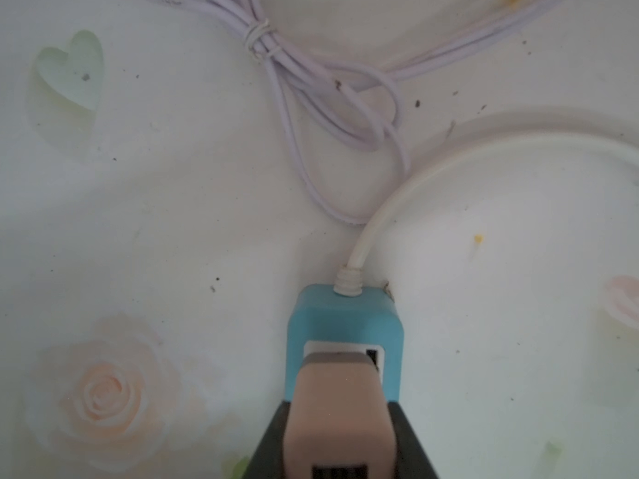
Question: Give the depth of pixel (177, 371) relative to the camera. (in centimeters) Roughly is fine. Leave out the unit.
Answer: 17

Question: What's the depth of pixel (348, 398) in this frame in centimeters? Roughly is fine. Leave out the unit.
Answer: 8

Question: how far is pixel (118, 449) from pixel (348, 398) in real life
(in centimeters) Roughly is fine. Leave out the unit.
Answer: 17

Question: Which is more close to camera, pixel (260, 76) or pixel (118, 449)?
Answer: pixel (260, 76)

Question: Depth reading at pixel (28, 248) in centimeters? Roughly is fine. Leave out the unit.
Answer: 17

